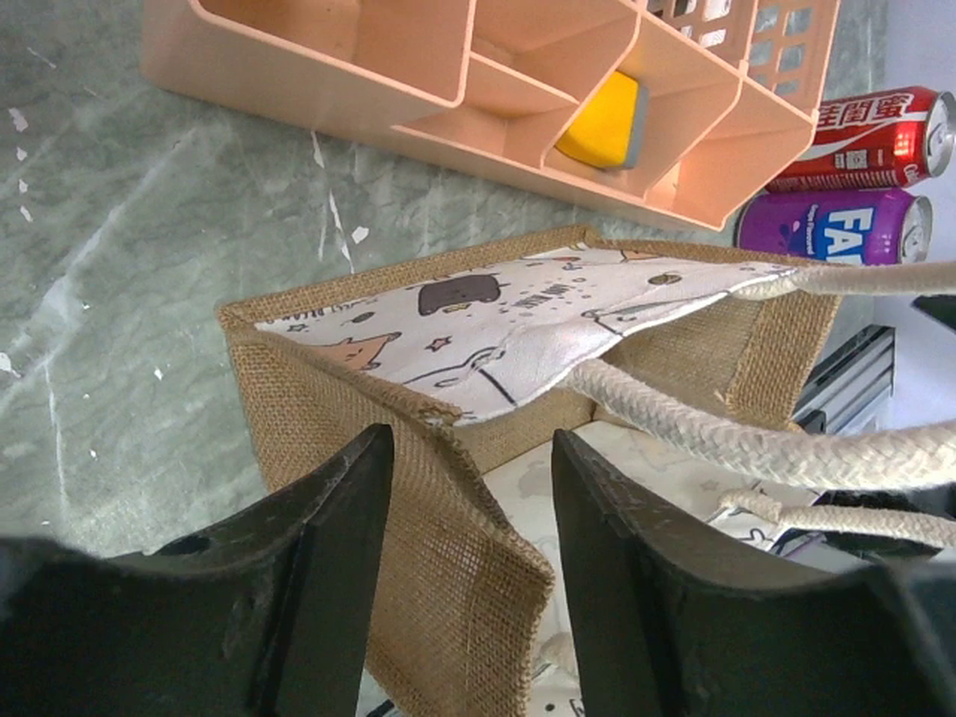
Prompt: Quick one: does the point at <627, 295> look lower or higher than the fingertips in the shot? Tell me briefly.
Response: The point at <627, 295> is higher in the shot.

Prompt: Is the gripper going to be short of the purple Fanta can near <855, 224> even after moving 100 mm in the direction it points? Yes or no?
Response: Yes.

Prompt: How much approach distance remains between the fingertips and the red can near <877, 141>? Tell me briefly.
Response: About 275 mm, forward only.

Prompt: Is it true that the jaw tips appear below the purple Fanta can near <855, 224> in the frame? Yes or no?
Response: Yes.

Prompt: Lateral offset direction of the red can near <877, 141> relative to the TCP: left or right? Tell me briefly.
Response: Right, judging by the image.

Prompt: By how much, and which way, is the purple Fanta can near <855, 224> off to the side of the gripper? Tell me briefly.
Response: Maybe 248 mm right.

